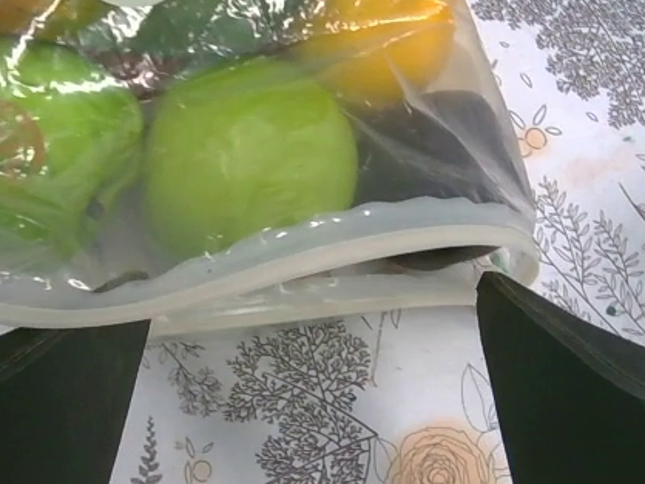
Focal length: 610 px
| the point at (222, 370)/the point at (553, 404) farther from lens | point at (222, 370) |
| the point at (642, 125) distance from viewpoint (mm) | 265 |
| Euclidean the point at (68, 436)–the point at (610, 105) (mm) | 254 |
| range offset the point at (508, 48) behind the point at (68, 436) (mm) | 166 |
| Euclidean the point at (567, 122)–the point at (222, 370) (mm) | 181 |
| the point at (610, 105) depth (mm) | 267 |
